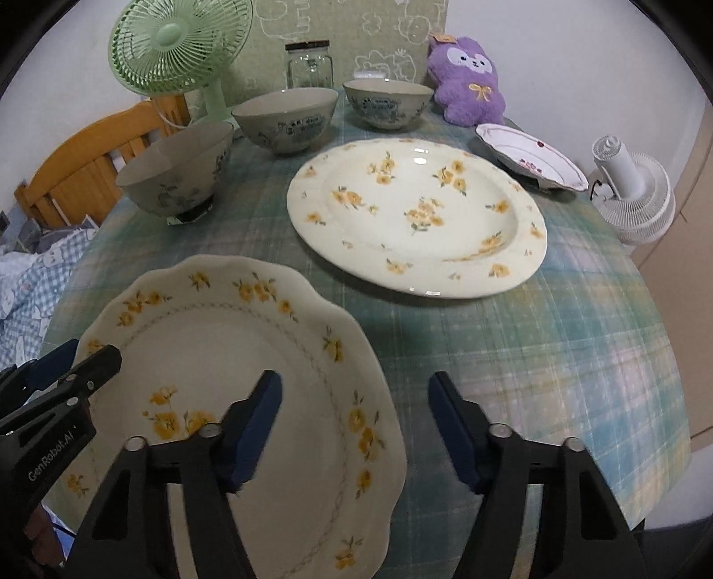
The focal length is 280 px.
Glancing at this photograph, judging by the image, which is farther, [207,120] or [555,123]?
[555,123]

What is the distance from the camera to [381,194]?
227mm

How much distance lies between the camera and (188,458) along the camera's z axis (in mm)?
59

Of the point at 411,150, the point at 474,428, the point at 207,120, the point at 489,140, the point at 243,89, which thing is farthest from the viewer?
the point at 243,89

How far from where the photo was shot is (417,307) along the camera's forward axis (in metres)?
0.173

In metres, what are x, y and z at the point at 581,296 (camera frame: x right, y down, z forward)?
(0.196, -0.008, 0.177)

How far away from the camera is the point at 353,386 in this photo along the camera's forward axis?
11.7 centimetres

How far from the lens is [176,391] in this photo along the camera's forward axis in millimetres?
132

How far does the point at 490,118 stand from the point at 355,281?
0.418 meters

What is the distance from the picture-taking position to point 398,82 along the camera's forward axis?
31.8 cm

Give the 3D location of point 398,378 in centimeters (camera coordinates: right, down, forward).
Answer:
(2.4, 4.0, 14.8)

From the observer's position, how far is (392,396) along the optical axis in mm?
142

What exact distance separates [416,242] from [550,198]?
22.5 centimetres

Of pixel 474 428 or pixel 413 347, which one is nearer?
pixel 474 428

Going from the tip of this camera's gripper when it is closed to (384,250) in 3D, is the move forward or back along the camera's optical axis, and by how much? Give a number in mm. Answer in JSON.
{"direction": "forward", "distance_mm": 25}

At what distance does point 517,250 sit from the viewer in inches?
6.15

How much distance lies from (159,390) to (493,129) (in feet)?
1.584

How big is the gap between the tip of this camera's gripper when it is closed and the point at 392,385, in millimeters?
27

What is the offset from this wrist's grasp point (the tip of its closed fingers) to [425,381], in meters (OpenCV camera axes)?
(0.039, 0.006, 0.017)

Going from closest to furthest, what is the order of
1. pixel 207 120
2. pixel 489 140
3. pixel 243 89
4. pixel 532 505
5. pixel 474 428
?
pixel 474 428 < pixel 532 505 < pixel 489 140 < pixel 207 120 < pixel 243 89

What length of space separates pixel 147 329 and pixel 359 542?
171 millimetres

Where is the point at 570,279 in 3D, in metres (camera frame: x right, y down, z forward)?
(0.190, -0.023, 0.187)

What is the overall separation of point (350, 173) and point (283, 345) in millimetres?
167

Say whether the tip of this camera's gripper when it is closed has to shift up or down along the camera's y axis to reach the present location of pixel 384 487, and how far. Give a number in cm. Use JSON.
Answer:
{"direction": "down", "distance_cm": 3.4}

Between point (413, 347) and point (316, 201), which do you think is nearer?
point (413, 347)

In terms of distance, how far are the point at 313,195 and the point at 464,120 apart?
356 mm

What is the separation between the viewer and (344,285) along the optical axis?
182mm
